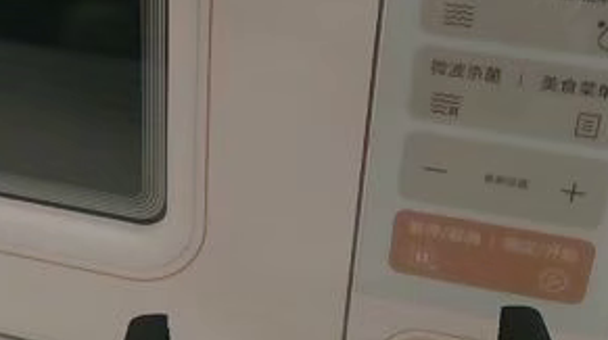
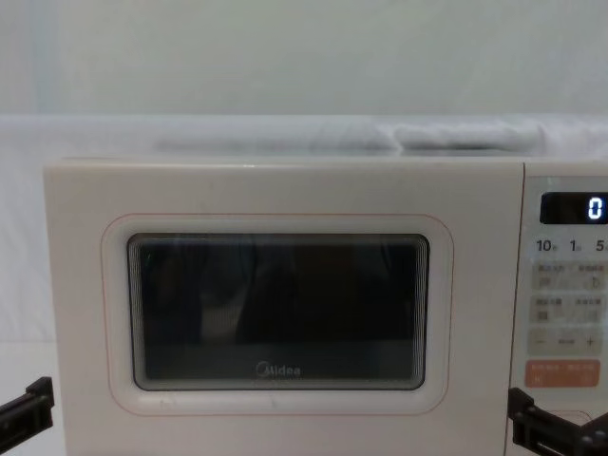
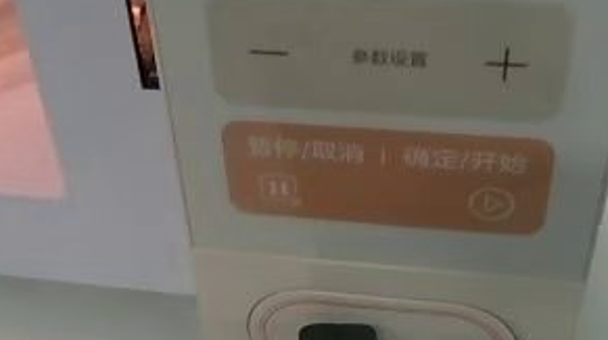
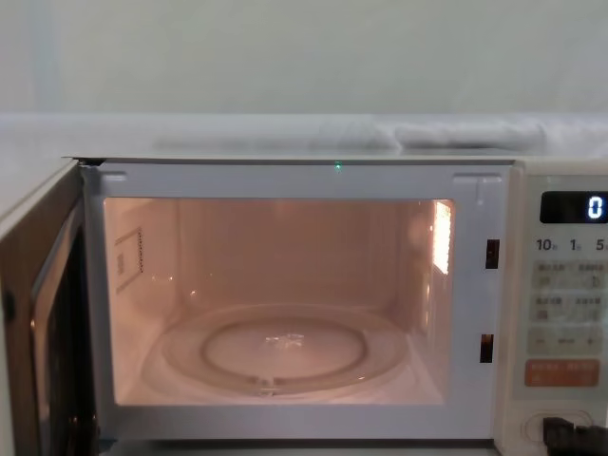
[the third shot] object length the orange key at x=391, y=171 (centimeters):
5.9
